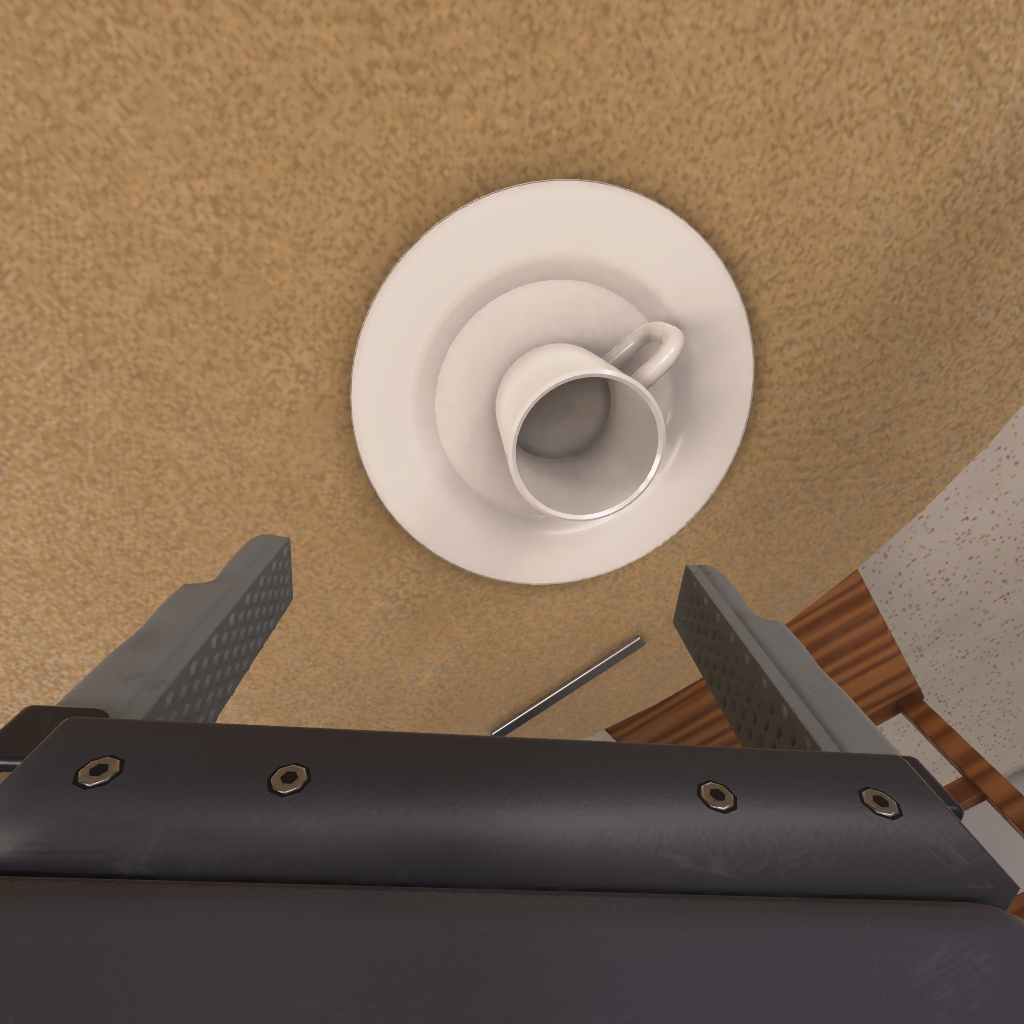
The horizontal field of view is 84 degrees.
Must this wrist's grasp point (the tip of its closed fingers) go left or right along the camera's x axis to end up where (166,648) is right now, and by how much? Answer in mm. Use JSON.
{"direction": "left", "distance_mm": 57}

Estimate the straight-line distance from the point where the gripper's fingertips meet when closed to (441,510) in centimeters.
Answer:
22.7

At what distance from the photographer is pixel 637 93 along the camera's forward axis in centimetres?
30.7

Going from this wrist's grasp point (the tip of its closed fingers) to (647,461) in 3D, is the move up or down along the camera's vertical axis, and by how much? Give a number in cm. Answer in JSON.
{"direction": "up", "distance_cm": 4.8}

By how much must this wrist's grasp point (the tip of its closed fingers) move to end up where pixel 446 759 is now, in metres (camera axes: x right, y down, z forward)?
(-0.002, 0.011, -0.093)

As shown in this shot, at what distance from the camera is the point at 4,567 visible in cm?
38.0

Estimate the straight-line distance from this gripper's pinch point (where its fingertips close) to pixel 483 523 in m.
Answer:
0.23

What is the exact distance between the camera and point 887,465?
0.43 meters

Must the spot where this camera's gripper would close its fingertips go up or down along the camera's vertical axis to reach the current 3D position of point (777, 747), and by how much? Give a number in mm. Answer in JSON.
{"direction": "down", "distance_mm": 26}

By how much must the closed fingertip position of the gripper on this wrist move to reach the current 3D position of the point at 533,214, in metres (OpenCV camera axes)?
(0.018, -0.184, 0.149)

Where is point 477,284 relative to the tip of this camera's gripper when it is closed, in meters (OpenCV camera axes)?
(-0.014, -0.151, 0.163)

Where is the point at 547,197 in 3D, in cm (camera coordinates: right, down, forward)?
(1.9, -17.2, 30.8)

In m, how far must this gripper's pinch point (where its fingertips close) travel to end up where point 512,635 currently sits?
0.31

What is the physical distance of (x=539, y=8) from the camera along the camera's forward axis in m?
0.29

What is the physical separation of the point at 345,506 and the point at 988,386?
1.553 feet

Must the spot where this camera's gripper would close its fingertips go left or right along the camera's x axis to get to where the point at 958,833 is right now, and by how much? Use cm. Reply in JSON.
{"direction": "right", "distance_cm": 5.9}

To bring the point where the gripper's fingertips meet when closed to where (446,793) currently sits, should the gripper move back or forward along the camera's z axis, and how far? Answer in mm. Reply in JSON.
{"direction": "back", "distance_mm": 98}

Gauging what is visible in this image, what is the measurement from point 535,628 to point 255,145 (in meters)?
0.36

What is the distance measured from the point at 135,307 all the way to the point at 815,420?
44.5 centimetres

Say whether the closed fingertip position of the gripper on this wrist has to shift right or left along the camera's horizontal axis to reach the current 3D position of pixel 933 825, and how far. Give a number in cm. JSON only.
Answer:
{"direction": "right", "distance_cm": 5.6}
